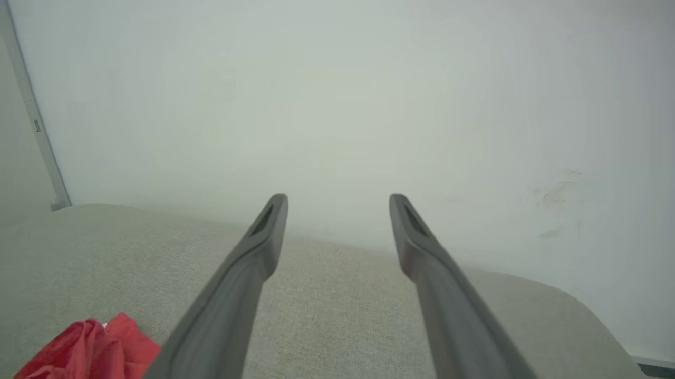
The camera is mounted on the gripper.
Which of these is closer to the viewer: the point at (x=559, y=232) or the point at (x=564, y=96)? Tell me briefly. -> Closer: the point at (x=564, y=96)
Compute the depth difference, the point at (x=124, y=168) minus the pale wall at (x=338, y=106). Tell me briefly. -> About 0.22 meters further away.
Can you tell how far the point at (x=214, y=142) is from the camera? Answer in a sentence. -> That's 0.67 meters.
